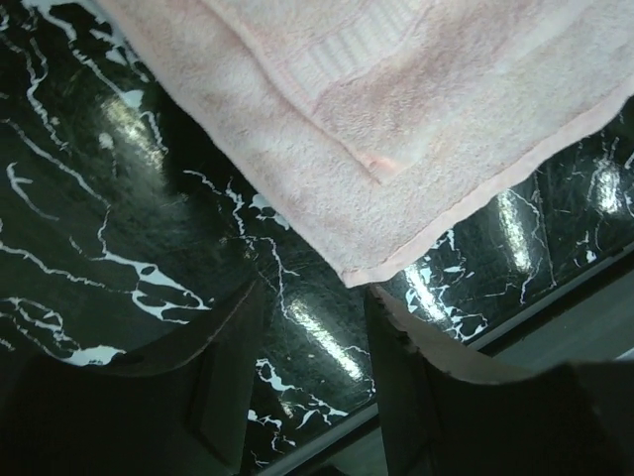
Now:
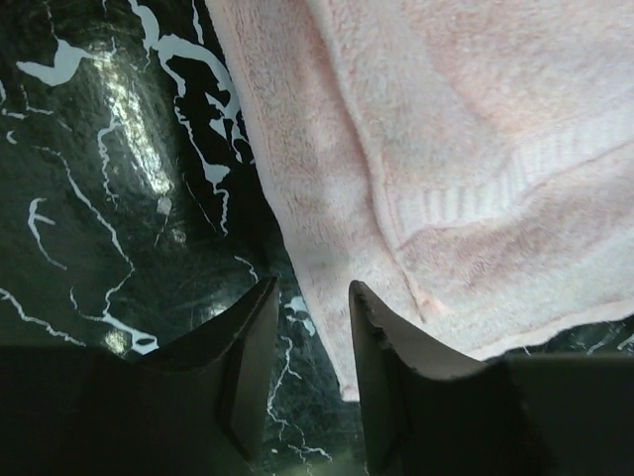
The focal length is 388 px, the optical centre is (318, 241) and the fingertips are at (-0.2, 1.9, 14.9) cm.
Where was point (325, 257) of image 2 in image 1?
[254, 144]
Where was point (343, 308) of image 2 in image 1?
[299, 192]
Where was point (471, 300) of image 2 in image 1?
[404, 142]
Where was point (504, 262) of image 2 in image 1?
[418, 93]
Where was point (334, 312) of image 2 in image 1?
[292, 198]
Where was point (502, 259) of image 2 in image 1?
[415, 91]
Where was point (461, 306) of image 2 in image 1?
[407, 156]
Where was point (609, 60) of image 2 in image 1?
out of view
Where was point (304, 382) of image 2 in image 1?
[304, 279]
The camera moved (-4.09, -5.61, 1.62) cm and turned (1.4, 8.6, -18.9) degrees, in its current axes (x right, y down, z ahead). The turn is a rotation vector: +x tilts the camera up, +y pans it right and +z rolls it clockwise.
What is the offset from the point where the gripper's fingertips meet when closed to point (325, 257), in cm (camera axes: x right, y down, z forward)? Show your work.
Match in image 1: (254, 144)
Lens distortion: small
With the camera's turn undone = (254, 144) rotated by (-1.4, -8.6, 18.9) degrees = (229, 126)
Shift in y = 126 - 257 = -131 px
Pixels from centre = 126 - 241 = -115 px
Depth = (focal length * move down - pixels from centre * move ahead) / shift = (388 * (-5.61) - (-115) * 1.62) / (-131) = (-2176.68 - (-186.3)) / (-131) = -1990.38 / (-131) = 15.2 cm
Right of the camera = (x - centre x) * depth / focal length = (325 - 318) * 15.2 / 388 = 0.3 cm
Down from the camera = (y - centre y) * depth / focal length = (257 - 241) * 15.2 / 388 = 0.6 cm
Offset = (right, down, depth) - fingertips = (0.3, 0.6, 15.2) - (-0.2, 1.9, 14.9) = (0.5, -1.3, 0.3) cm
Between the fingers? maybe
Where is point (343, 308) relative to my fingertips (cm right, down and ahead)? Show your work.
Match in image 1: (299, 192)
Lens distortion: small
With the camera's turn undone = (299, 192) rotated by (-1.4, -8.6, 18.9) degrees = (257, 188)
Shift in y = 188 - 308 = -120 px
Pixels from centre = 188 - 241 = -53 px
Depth = (focal length * move down - pixels from centre * move ahead) / shift = (388 * (-5.61) - (-53) * 1.62) / (-120) = (-2176.68 - (-85.86)) / (-120) = -2090.82 / (-120) = 17.4 cm
Right of the camera = (x - centre x) * depth / focal length = (343 - 318) * 17.4 / 388 = 1.1 cm
Down from the camera = (y - centre y) * depth / focal length = (308 - 241) * 17.4 / 388 = 3.0 cm
Offset = (right, down, depth) - fingertips = (1.1, 3.0, 17.4) - (-0.2, 1.9, 14.9) = (1.3, 1.1, 2.5) cm
Between the fingers? no
